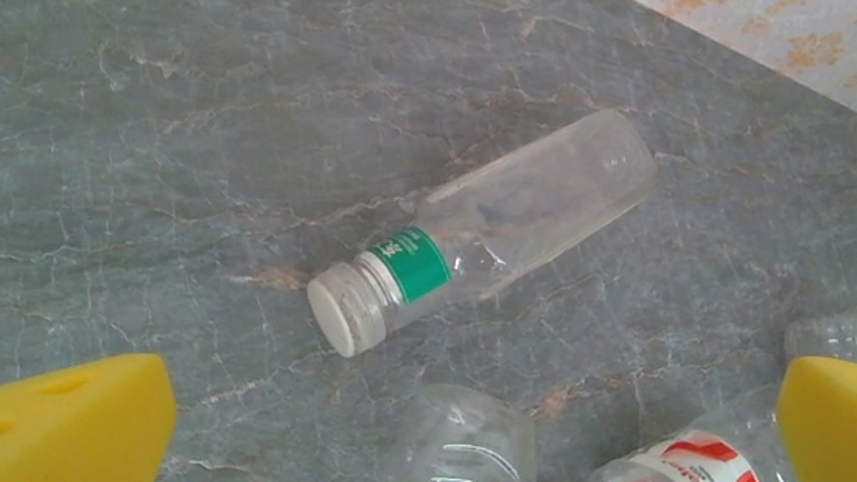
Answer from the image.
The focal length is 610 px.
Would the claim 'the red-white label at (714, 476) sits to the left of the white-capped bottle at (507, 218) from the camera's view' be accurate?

No

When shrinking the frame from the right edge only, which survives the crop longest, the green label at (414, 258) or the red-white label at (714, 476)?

The green label

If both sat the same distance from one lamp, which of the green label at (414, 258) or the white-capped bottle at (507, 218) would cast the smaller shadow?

The green label

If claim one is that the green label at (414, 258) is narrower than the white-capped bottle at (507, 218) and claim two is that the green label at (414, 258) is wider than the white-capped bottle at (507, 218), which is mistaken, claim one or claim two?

Claim two

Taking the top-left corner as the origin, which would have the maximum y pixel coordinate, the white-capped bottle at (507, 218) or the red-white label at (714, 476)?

The red-white label

